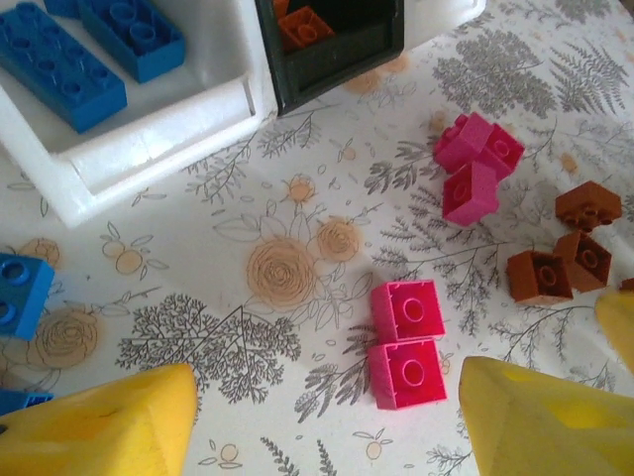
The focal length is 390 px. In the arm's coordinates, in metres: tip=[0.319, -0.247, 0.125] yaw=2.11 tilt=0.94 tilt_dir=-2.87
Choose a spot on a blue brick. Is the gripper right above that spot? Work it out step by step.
Blue brick: at (20, 293)
Where the gripper would land: (249, 400)
Error right in the picture: about -0.099 m
Error up in the picture: about 0.037 m
Picture right, in the arm's axes = (cos(yaw), sin(yaw)) = (cos(2.11), sin(2.11)) = (-0.513, 0.858)
Picture up, in the arm's axes = (-sin(yaw), cos(yaw)) = (-0.858, -0.513)
Move = error right * picture right + error up * picture up = -0.099 * (-0.513, 0.858) + 0.037 * (-0.858, -0.513) = (0.019, -0.104) m
Goal = tip + move = (0.319, -0.247) + (0.019, -0.104) = (0.338, -0.351) m
Distance to move = sqrt(0.019^2 + (-0.104)^2) = 0.106 m
Lined up (within 0.02 m)? 0.106 >= 0.02, so no
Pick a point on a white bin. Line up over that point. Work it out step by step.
White bin: at (158, 129)
Where the gripper would land: (249, 400)
Error right in the picture: about -0.058 m
Error up in the picture: about 0.111 m
Picture right, in the arm's axes = (cos(yaw), sin(yaw)) = (cos(2.11), sin(2.11)) = (-0.513, 0.858)
Picture up, in the arm's axes = (-sin(yaw), cos(yaw)) = (-0.858, -0.513)
Move = error right * picture right + error up * picture up = -0.058 * (-0.513, 0.858) + 0.111 * (-0.858, -0.513) = (-0.065, -0.107) m
Goal = tip + move = (0.319, -0.247) + (-0.065, -0.107) = (0.254, -0.354) m
Distance to move = sqrt((-0.065)^2 + (-0.107)^2) = 0.125 m
Lined up to begin with (within 0.02 m)? 0.125 >= 0.02, so no
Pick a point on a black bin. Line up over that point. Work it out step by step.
Black bin: at (337, 59)
Where the gripper would land: (249, 400)
Error right in the picture: about 0.032 m
Error up in the picture: about 0.192 m
Picture right, in the arm's axes = (cos(yaw), sin(yaw)) = (cos(2.11), sin(2.11)) = (-0.513, 0.858)
Picture up, in the arm's axes = (-sin(yaw), cos(yaw)) = (-0.858, -0.513)
Move = error right * picture right + error up * picture up = 0.032 * (-0.513, 0.858) + 0.192 * (-0.858, -0.513) = (-0.181, -0.071) m
Goal = tip + move = (0.319, -0.247) + (-0.181, -0.071) = (0.138, -0.318) m
Distance to move = sqrt((-0.181)^2 + (-0.071)^2) = 0.194 m
Lined up to begin with (within 0.02 m)? 0.194 >= 0.02, so no
